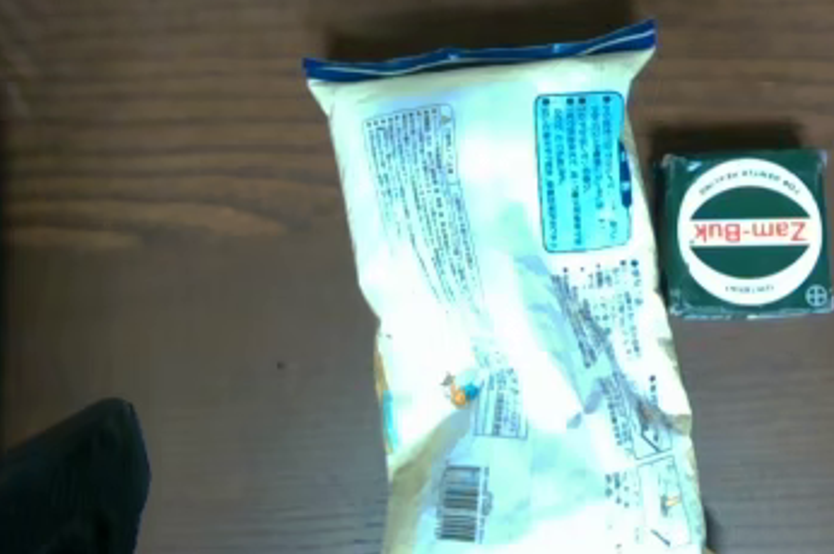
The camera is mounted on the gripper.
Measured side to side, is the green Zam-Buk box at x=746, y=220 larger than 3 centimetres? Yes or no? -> yes
